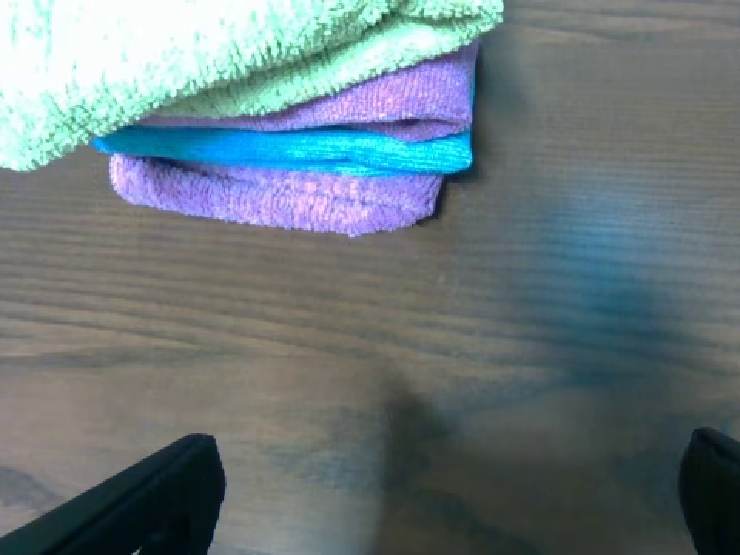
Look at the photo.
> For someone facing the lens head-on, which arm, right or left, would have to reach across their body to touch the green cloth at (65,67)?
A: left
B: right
A: left
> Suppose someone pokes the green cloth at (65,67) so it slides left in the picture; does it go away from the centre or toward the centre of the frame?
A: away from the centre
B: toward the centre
A: away from the centre
